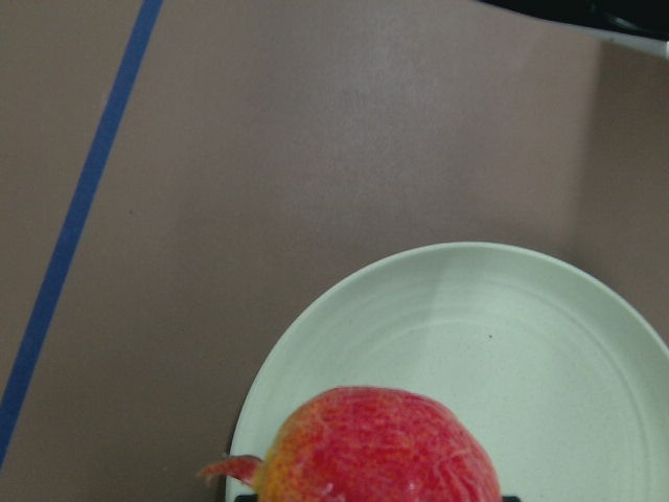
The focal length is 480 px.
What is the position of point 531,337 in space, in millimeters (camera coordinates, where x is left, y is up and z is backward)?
(-103, -46, -253)

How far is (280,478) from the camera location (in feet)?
0.556

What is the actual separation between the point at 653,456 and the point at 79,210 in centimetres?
31.8

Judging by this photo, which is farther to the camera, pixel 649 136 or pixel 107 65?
pixel 649 136

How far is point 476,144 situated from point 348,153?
2.85 inches

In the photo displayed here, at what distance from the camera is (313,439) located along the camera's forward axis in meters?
0.176

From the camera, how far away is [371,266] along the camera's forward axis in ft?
0.751

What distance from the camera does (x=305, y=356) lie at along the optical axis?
0.233 m

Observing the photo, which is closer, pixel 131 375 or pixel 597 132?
pixel 131 375

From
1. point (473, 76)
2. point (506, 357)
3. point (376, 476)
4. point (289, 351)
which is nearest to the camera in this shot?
point (376, 476)

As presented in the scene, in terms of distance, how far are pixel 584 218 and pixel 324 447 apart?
0.645 ft

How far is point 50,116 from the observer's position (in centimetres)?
25.2

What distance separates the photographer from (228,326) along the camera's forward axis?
247 millimetres

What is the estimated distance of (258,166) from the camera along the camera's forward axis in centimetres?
25.8

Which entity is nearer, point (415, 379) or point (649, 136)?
point (415, 379)

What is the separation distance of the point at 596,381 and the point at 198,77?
0.266m

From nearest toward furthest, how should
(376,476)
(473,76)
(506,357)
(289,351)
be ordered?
1. (376,476)
2. (289,351)
3. (506,357)
4. (473,76)

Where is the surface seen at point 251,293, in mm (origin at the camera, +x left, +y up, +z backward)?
(43, -23, -250)

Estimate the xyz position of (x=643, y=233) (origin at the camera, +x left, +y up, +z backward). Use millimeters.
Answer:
(-176, 9, -274)

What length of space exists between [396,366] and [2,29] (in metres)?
0.273

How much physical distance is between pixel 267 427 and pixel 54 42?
0.229 metres

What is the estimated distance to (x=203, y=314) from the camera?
247mm

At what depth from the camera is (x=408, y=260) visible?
23.6cm
